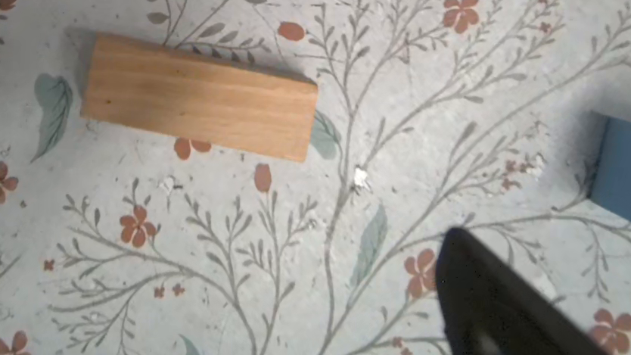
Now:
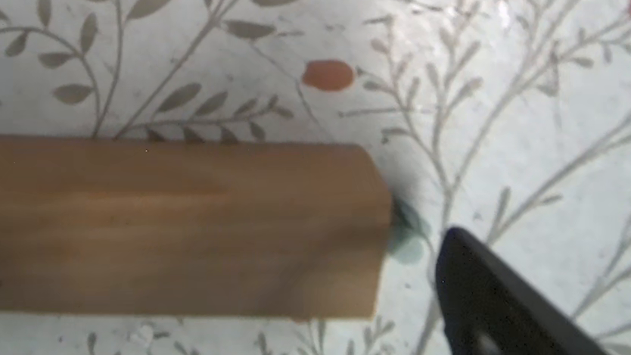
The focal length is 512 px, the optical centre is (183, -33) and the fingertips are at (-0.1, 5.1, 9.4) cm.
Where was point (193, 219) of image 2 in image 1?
[217, 79]
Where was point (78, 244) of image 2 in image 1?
[156, 83]
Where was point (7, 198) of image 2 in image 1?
[125, 51]
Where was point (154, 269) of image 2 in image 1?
[194, 107]
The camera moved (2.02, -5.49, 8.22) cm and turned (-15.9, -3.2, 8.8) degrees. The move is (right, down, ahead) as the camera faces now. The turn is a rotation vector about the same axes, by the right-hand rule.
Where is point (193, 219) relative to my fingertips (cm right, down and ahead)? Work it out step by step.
Match in image 1: (217, 79)
Lens distortion: small
Without the rotation = (217, 79) rotated by (15.9, 3.2, -8.8) degrees = (251, -73)
Disparity in y = -73 - 219 = -292 px
Pixels from centre = -73 - (-33) = -40 px
Depth = (focal length · move down - pixels from centre · move ahead) / disparity = (512 · (-5.49) - (-40) · 8.22) / (-292) = (-2810.88 - (-328.8)) / (-292) = -2482.08 / (-292) = 8.5 cm
Right of the camera ≈ 0.2 cm
Down from the camera ≈ 3.9 cm
Offset = (right, down, depth) - fingertips = (0.2, 3.9, 8.5) - (-0.1, 5.1, 9.4) = (0.3, -1.2, -0.9) cm
Would closing now pinch that exact spot? maybe
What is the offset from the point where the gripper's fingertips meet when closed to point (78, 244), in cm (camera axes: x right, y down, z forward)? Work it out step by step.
Match in image 1: (156, 83)
Lens distortion: small
Without the rotation = (156, 83) rotated by (15.9, 3.2, -8.8) degrees = (192, -60)
Disparity in y = -60 - 244 = -304 px
Pixels from centre = -60 - (-33) = -27 px
Depth = (focal length · move down - pixels from centre · move ahead) / disparity = (512 · (-5.49) - (-27) · 8.22) / (-304) = (-2810.88 - (-221.94)) / (-304) = -2588.94 / (-304) = 8.5 cm
Right of the camera ≈ -1.8 cm
Down from the camera ≈ 4.3 cm
Offset = (right, down, depth) - fingertips = (-1.8, 4.3, 8.5) - (-0.1, 5.1, 9.4) = (-1.7, -0.8, -0.9) cm
Would closing now pinch that exact spot? maybe
